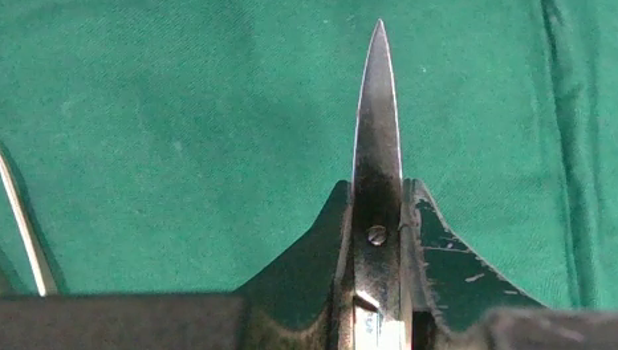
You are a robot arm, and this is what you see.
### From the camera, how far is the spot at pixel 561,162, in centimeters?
roughly 19.7 cm

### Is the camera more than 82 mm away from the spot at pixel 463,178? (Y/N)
Y

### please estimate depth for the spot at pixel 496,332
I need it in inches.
roughly 1.6 in

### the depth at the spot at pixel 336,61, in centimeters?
roughly 17.5 cm

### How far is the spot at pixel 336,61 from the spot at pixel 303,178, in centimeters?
roughly 3.9 cm

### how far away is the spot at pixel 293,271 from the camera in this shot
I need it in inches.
roughly 3.5 in

